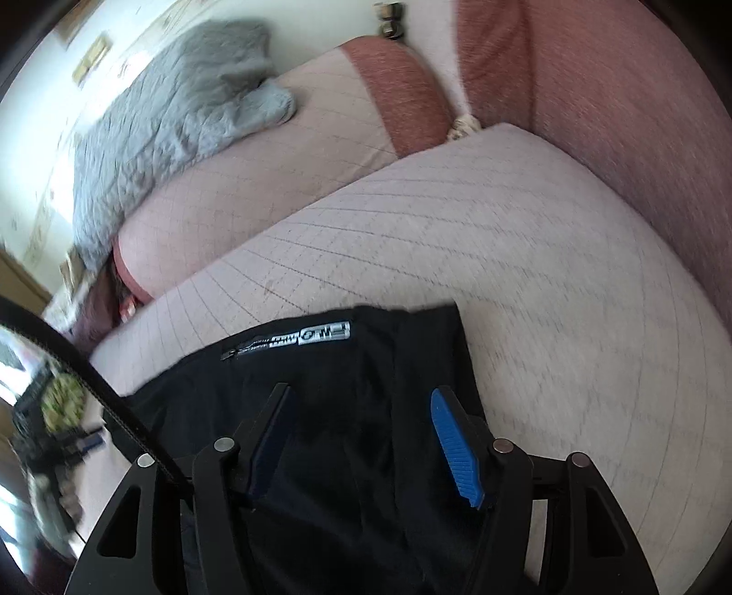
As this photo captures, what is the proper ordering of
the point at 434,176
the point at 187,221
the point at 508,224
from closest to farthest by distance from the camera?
1. the point at 508,224
2. the point at 434,176
3. the point at 187,221

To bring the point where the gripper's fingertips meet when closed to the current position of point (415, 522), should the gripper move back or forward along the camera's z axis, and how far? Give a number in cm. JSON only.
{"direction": "back", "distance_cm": 2.2}

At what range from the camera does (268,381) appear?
0.208 metres

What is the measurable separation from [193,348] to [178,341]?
0.055m

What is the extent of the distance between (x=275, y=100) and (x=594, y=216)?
0.389 meters

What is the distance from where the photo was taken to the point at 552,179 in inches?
7.78

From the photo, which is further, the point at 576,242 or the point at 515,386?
the point at 576,242

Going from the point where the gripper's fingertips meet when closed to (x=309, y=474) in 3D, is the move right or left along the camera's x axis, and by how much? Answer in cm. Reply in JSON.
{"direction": "left", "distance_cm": 3.1}

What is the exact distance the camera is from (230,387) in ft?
0.736

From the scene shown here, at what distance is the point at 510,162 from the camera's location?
238 millimetres

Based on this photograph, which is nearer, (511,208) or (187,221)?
(511,208)

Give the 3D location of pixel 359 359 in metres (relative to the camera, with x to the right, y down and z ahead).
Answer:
(0.000, 0.029, 0.182)

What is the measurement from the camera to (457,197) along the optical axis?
9.34 inches

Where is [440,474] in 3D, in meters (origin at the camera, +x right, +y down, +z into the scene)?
(0.039, 0.077, 0.116)

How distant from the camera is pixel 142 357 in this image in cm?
36.7

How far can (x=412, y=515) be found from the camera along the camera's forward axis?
0.110 metres

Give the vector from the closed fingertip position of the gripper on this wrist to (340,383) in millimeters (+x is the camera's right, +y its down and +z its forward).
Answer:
(-14, 8, 48)

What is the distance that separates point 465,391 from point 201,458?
125 millimetres

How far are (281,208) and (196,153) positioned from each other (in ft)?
0.574

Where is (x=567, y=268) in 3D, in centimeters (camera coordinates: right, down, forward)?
(13.8, -3.0, 14.9)

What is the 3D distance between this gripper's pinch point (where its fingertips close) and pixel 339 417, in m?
0.045

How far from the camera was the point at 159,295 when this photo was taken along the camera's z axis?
50.3cm

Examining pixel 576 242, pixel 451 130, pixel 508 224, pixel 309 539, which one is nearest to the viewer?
pixel 309 539

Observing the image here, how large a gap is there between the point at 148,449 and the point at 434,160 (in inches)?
14.16

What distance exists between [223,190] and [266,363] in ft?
1.041

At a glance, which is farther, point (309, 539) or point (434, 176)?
point (434, 176)

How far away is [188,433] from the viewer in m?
0.214
